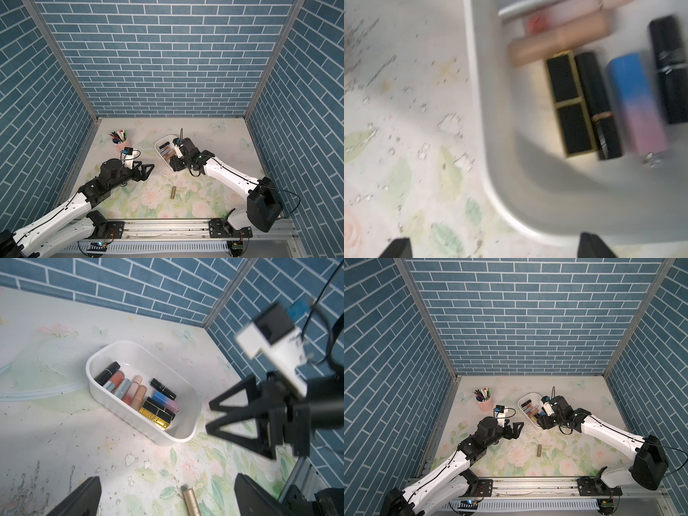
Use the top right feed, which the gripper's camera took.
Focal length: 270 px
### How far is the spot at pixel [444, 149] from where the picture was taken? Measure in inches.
The depth is 9.9 inches.

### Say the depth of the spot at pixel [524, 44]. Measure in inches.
8.9 inches, roughly.

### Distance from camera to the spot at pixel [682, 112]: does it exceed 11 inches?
No

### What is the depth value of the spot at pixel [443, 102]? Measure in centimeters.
25.3 centimeters, roughly.

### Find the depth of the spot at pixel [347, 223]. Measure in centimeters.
It's 25.8 centimeters away.

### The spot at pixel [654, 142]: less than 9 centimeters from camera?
No

